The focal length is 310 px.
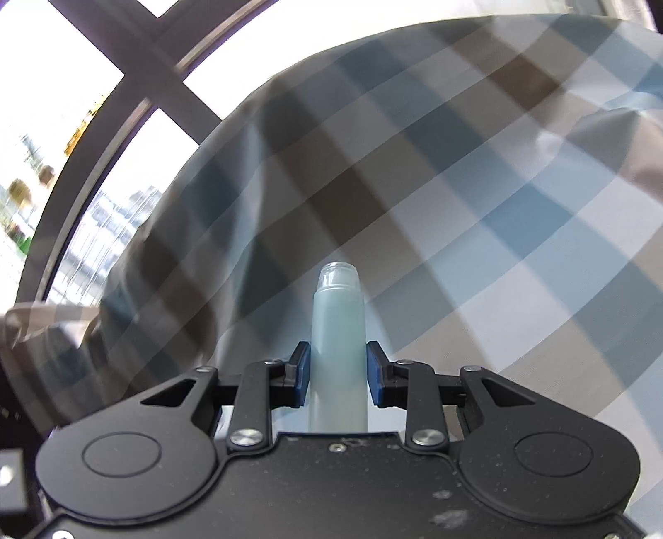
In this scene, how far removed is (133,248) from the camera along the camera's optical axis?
358 mm

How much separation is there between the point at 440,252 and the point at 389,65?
217 millimetres

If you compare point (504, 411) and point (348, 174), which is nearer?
point (504, 411)

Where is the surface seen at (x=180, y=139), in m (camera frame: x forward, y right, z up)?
(0.443, -0.269, 0.231)

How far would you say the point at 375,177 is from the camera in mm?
290

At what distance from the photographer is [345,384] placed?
5.03 inches

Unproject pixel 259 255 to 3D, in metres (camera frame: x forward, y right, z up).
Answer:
(0.306, -0.079, 0.020)

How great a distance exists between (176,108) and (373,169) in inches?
13.61

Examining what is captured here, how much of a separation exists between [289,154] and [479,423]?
0.987 ft

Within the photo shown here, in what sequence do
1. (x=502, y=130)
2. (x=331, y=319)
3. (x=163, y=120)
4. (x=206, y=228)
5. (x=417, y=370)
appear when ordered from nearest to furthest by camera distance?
1. (x=417, y=370)
2. (x=331, y=319)
3. (x=502, y=130)
4. (x=206, y=228)
5. (x=163, y=120)

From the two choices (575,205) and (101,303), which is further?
(101,303)

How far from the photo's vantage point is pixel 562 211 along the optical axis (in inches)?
7.58

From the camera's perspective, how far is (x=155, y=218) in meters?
0.347

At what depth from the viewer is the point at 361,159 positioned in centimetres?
29.4

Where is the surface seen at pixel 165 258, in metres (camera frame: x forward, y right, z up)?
(0.353, -0.220, 0.021)

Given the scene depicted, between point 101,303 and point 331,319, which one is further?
point 101,303

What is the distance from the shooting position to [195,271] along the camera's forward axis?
1.149ft

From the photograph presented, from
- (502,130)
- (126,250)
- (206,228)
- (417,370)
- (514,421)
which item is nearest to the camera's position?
(514,421)

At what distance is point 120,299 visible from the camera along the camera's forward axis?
38.1 centimetres

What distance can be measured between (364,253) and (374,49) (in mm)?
241

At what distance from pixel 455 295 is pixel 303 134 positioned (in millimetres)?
221

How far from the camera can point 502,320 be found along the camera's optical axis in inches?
7.31

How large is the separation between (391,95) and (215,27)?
13.96 inches
